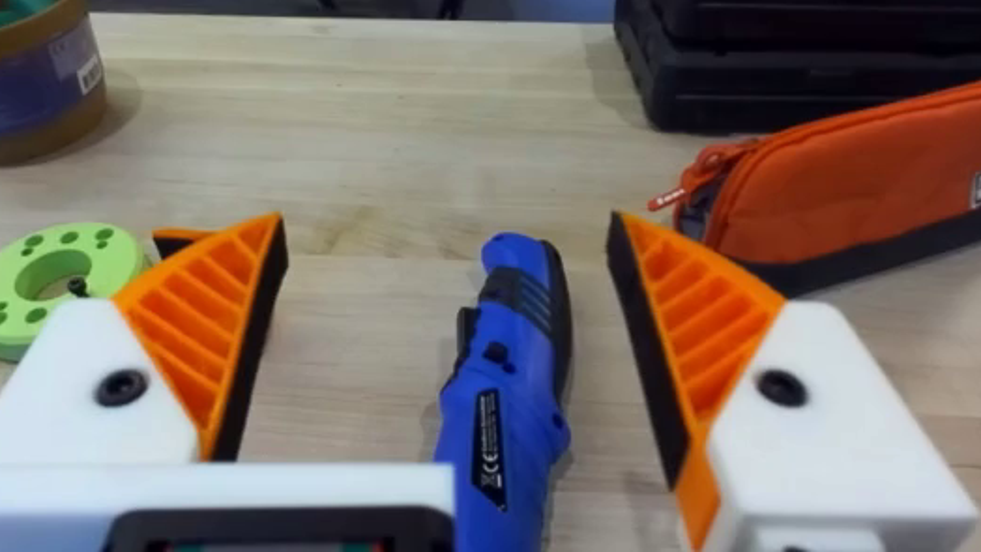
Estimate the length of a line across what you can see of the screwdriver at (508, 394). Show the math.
Real size ≈ 5.0 cm
Edge pixels: (445, 387), (562, 401)
Size in the image = sqrt((562 - 445)^2 + (401 - 387)^2) = 118 px
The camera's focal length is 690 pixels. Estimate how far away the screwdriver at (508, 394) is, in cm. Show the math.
Distance from the camera = focal length * real size / size in the image = 690 * 5.0 / 118 = 29.2 cm
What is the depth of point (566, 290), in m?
0.349
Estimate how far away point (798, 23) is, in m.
0.445
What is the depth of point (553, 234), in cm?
41.7
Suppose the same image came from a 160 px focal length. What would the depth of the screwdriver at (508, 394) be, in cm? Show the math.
Distance from the camera = focal length * real size / size in the image = 160 * 5.0 / 118 = 6.8 cm
